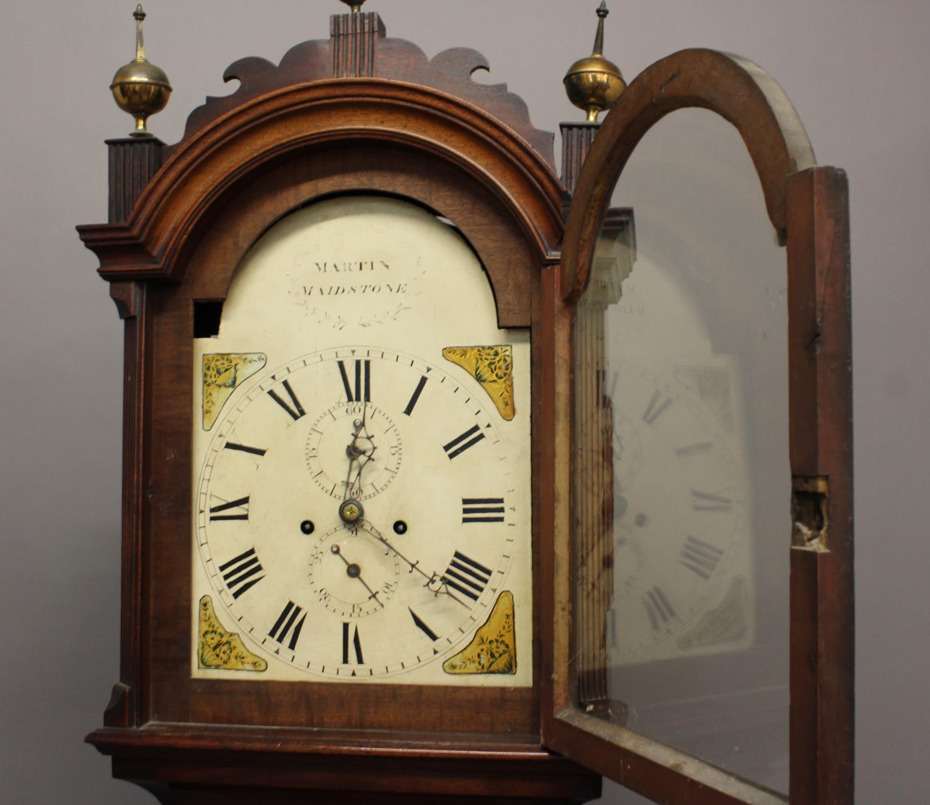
Of the two, the point at (x=727, y=567) and the clock hand at (x=416, y=568), which one is farther back?
the clock hand at (x=416, y=568)
Range to the painted clock dial at (x=364, y=458)?
approximately 1.78 meters
Give an estimate of the distance between the mahogany clock case at (x=163, y=304) and the clock hand at (x=416, y=568).
approximately 0.33 meters
Is the mahogany clock case at (x=163, y=304) less than 1 meter out from the lens?
nope
Tell me the distance between the camera and the arched cornice molding at (x=305, y=134).
approximately 1.78 meters
How far away from the viewer does the point at (x=318, y=582) sit?
approximately 1.78 meters
